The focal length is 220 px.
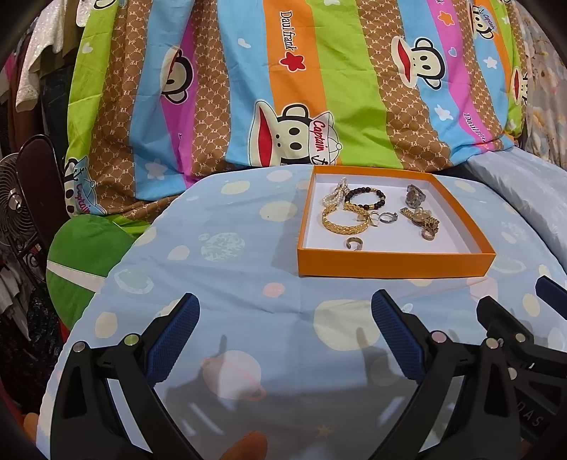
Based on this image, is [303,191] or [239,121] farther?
[239,121]

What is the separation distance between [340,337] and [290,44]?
0.631m

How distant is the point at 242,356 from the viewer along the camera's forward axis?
0.138 m

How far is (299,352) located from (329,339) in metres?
0.024

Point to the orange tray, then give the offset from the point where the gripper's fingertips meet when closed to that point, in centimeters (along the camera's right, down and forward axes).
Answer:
(389,262), offset (9.1, -0.7, 3.9)

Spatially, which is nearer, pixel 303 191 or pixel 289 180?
pixel 303 191

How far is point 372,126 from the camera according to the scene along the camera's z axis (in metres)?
0.460

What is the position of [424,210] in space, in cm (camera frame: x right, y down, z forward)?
(20.4, -2.9, 26.7)

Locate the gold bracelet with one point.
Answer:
(342,220)

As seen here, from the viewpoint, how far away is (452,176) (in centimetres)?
40.8

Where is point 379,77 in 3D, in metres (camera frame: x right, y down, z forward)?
(0.250, -0.398, 0.426)

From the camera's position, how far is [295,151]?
45.6 centimetres

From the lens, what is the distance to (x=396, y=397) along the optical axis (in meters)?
0.097

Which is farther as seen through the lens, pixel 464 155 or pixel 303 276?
pixel 464 155

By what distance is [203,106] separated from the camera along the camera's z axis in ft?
1.661

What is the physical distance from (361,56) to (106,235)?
0.770 meters

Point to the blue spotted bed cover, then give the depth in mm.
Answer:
(230, 283), 197 mm

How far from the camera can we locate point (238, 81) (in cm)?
43.6

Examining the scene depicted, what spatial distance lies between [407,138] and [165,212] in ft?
1.764

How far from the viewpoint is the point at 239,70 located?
0.416 meters
